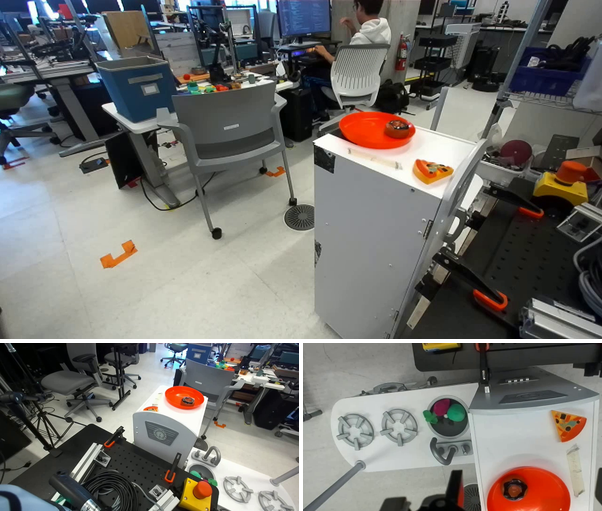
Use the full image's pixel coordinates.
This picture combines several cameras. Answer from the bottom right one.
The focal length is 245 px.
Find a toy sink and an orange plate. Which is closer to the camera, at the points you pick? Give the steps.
Toy sink: pixel (448, 428), depth ~ 93.3 cm
Orange plate: pixel (540, 505), depth ~ 56.8 cm
Depths: 56.8 < 93.3
Answer: orange plate
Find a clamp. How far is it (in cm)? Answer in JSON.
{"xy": [483, 361], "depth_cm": 53.8}
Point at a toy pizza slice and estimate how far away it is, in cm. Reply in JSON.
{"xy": [568, 426], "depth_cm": 48.3}
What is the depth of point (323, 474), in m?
1.53
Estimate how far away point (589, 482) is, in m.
0.53
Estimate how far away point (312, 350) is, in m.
1.25
